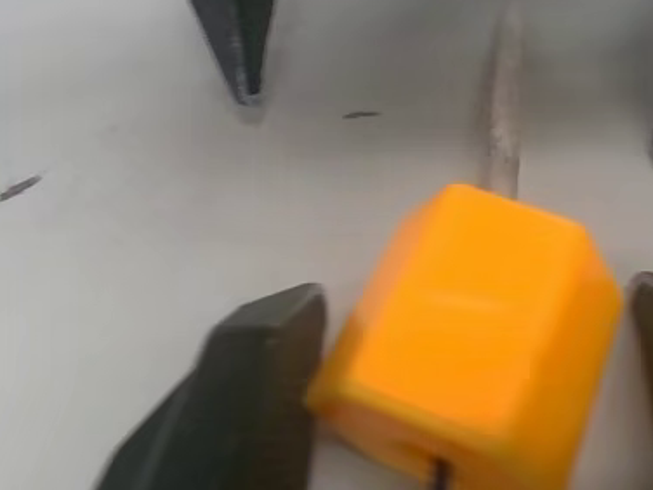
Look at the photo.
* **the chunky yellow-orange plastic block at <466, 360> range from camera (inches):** 3
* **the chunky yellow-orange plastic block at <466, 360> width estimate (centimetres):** 3
